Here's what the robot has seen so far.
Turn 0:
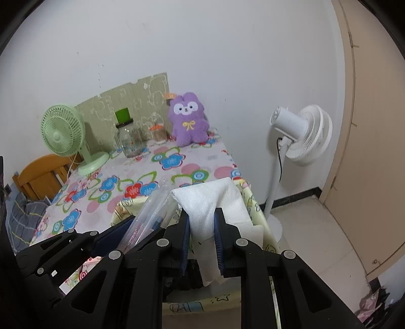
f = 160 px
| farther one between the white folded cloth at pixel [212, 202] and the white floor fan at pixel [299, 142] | white floor fan |
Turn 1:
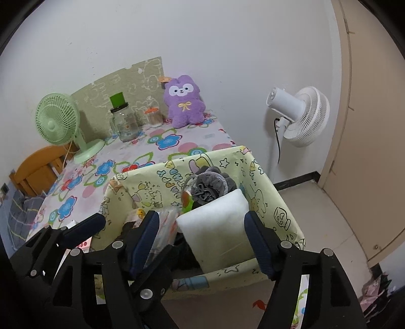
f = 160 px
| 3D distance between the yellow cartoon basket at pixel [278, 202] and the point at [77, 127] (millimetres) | 637 |
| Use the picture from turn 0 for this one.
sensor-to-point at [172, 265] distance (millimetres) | 66 |
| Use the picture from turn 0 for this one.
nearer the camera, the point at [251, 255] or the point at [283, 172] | point at [251, 255] |
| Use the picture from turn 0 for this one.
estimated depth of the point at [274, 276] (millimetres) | 62 |
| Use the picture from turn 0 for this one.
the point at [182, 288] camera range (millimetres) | 169 |
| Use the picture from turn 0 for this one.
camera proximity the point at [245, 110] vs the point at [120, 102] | point at [120, 102] |
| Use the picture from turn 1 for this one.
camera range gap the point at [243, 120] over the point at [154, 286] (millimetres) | 671 |
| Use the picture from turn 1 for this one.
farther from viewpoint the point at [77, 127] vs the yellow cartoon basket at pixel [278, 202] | point at [77, 127] |
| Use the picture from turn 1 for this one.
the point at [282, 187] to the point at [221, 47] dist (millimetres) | 1081 |
